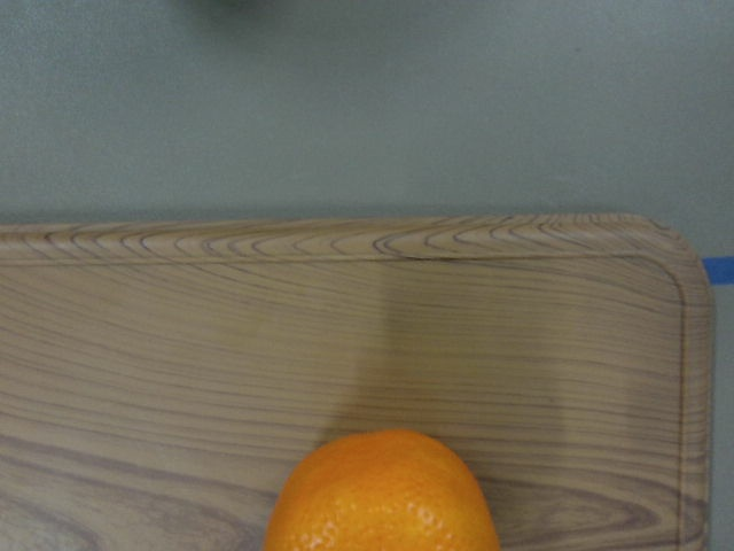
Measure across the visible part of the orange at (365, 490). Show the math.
True span ≈ 5.9 cm
Edges: (282, 490), (481, 490)
Apparent span = 481 - 282 = 199 px
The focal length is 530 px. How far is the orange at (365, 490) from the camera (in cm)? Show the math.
Depth = focal length × true span / apparent span = 530 × 5.9 / 199 = 15.7 cm
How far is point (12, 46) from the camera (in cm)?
19.8
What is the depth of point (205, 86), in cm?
19.7
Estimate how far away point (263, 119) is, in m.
0.197
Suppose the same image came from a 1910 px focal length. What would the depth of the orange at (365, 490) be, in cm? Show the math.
Depth = focal length × true span / apparent span = 1910 × 5.9 / 199 = 56.6 cm
